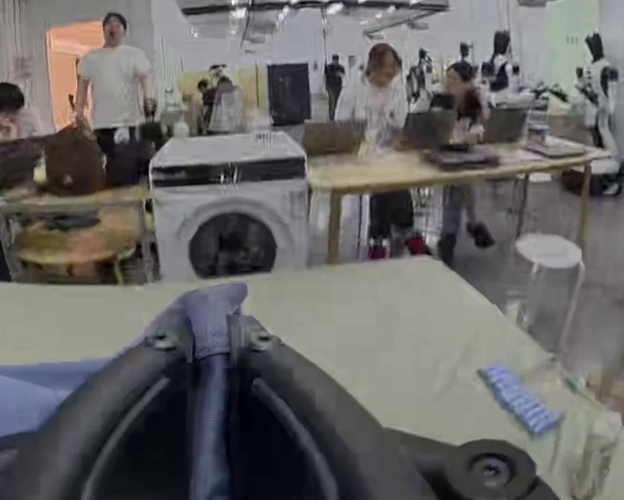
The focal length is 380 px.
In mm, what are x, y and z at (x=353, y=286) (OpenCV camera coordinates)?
(117, 103, 1072)

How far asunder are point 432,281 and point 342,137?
919mm

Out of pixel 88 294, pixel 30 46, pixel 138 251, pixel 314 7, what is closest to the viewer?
pixel 88 294

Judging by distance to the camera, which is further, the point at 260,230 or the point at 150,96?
the point at 150,96

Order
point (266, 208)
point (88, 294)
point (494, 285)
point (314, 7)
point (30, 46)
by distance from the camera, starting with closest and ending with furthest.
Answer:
point (88, 294), point (266, 208), point (494, 285), point (30, 46), point (314, 7)

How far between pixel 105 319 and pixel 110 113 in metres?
2.262

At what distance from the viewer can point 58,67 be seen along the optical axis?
15.256 ft

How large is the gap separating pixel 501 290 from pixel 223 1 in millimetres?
7215

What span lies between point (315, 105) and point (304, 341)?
7.574m

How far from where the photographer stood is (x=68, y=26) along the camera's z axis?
14.500 ft

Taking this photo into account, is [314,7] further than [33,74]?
Yes

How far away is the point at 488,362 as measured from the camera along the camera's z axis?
2.514 ft

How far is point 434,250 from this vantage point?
2.453m

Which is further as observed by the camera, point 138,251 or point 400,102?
point 400,102

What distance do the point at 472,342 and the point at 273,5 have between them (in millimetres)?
7883

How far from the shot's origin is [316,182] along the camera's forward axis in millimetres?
1411

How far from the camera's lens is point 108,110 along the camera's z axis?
8.045 feet

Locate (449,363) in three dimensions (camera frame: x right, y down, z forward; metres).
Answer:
(0.297, 0.247, 0.777)

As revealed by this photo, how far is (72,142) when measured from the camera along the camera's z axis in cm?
119.9

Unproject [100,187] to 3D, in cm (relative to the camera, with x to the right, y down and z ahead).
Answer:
(-82.7, -22.3, 131.0)

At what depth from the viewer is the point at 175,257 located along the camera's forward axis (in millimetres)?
1435

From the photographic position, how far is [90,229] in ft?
5.723

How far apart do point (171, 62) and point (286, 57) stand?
2465 millimetres
